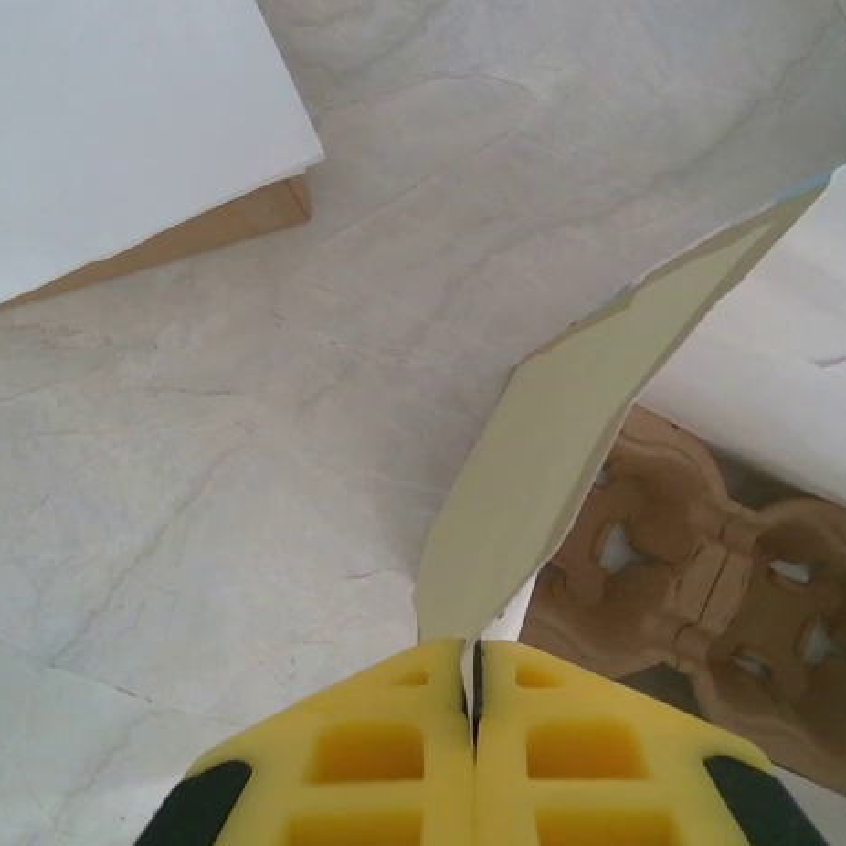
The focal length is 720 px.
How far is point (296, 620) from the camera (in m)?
0.325
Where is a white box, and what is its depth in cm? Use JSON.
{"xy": [59, 116], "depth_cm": 25.8}
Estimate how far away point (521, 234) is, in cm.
33.1
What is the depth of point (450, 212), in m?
0.329
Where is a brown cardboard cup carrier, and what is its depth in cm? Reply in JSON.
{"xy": [753, 591], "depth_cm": 30.3}
